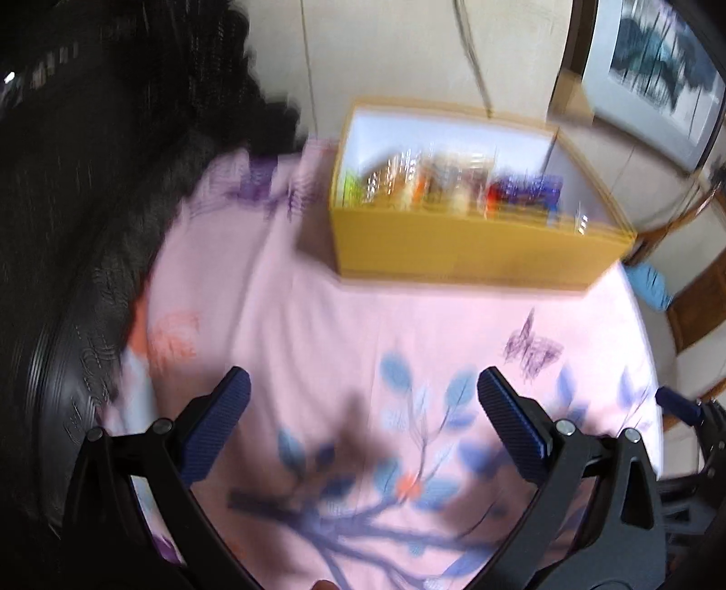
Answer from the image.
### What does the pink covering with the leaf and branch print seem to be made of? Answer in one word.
Fabric

### What's the range from the camera to the pink floral cloth at x=354, y=327? (in inches) Answer in a sentence.
The depth of the pink floral cloth at x=354, y=327 is 11.1 inches.

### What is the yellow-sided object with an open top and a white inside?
It is an open box with a jumble of small colourful items in it.

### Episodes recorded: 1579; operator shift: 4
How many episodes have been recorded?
1579 episodes

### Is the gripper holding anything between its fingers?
No, the gripper is open and its fingers are empty.

